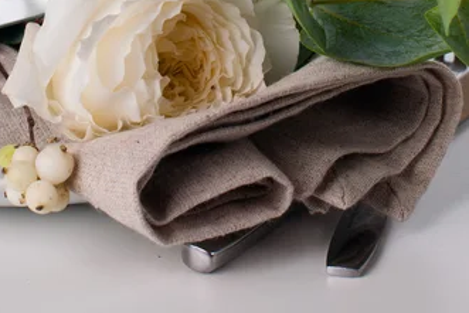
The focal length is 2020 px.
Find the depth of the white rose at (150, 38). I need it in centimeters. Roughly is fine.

62 centimeters.

